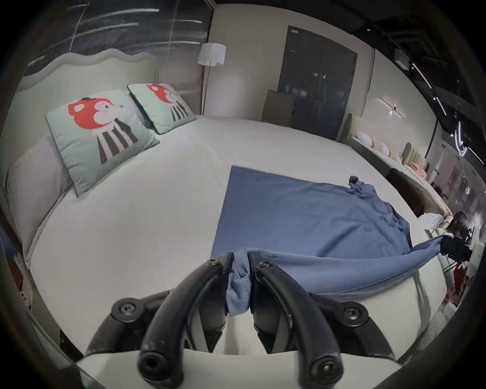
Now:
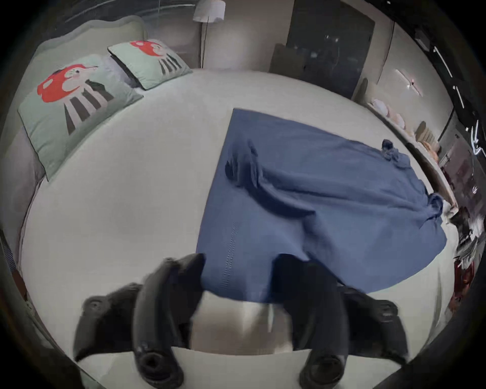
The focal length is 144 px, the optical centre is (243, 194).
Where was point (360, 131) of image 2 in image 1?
[331, 172]
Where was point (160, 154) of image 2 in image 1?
[186, 195]
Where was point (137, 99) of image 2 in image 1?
[155, 144]
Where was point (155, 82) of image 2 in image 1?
[167, 128]
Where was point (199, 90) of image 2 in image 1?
[205, 142]
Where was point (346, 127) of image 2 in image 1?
[317, 171]
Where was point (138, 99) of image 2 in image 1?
[156, 144]
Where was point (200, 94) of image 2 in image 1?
[206, 148]
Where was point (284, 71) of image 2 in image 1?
[276, 116]
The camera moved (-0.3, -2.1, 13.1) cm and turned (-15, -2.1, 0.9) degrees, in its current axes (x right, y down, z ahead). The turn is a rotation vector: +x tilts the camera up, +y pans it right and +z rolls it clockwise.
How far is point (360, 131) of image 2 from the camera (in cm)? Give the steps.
In image 1: (331, 172)
Lens distortion: too large to triangulate
Depth by eye ≈ 34.0 cm
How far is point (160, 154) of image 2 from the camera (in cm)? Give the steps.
In image 1: (186, 195)
Lens distortion: too large to triangulate
Depth by eye ≈ 17.8 cm
